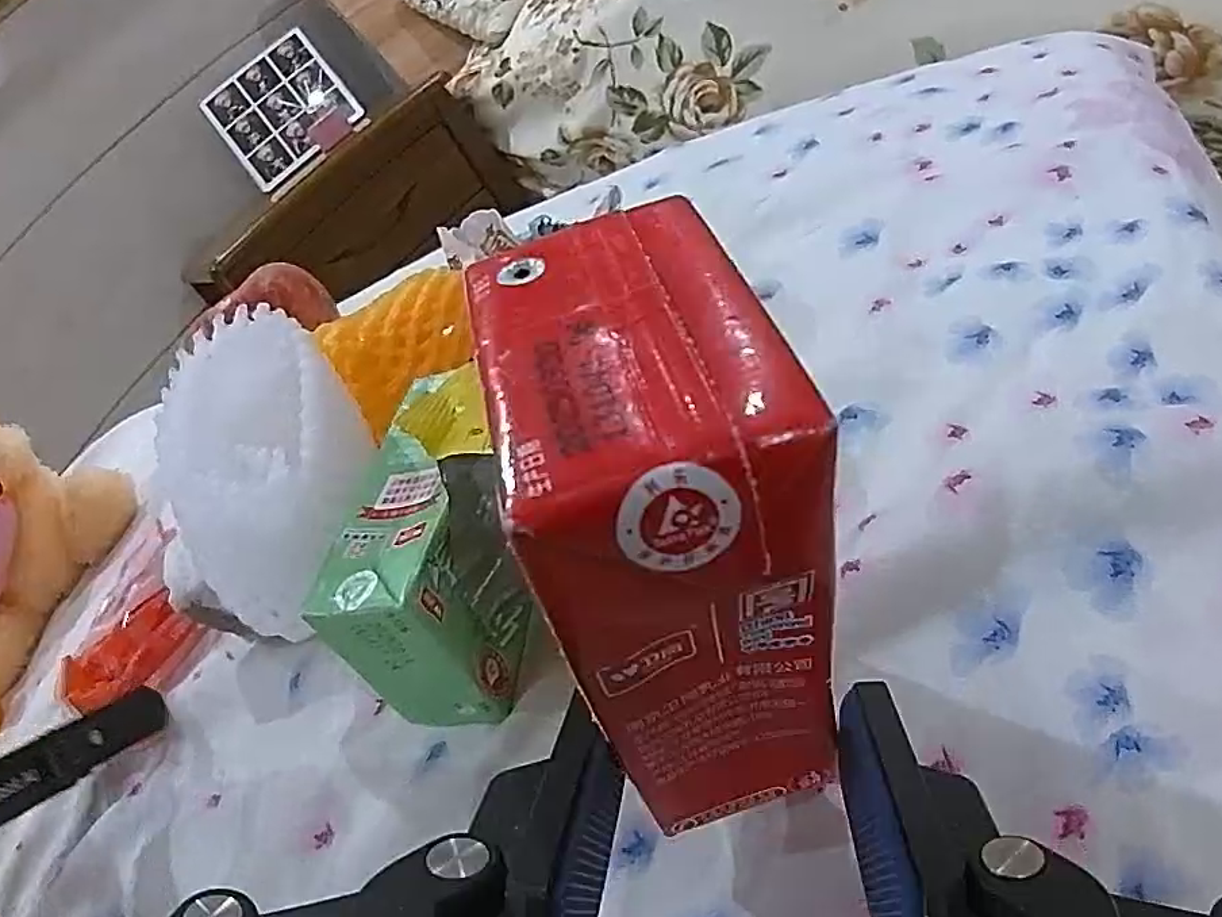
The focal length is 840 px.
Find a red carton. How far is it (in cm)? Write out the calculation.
Location: (665, 440)
Endpoints: (519, 561), (834, 462)
Apparent span = √((834 - 519)² + (561 - 462)²) = 330 px
Real span ≈ 3.0 cm
Distance from the camera = focal length × real span / apparent span = 840 × 3.0 / 330 = 7.6 cm
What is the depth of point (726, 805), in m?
0.125
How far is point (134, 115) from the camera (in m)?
1.210
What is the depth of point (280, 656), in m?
0.257
